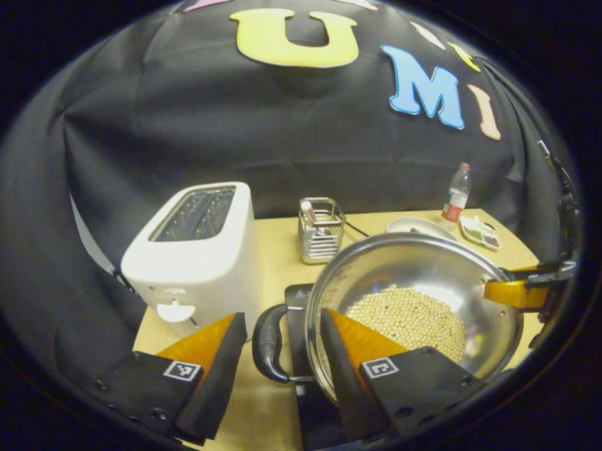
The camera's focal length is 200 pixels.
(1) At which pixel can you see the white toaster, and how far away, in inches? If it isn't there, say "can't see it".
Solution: <196, 250>, 6.4 in
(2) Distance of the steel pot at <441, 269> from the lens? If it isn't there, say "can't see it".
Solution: Around 9.2 in.
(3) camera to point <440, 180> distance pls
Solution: Around 22.6 in.
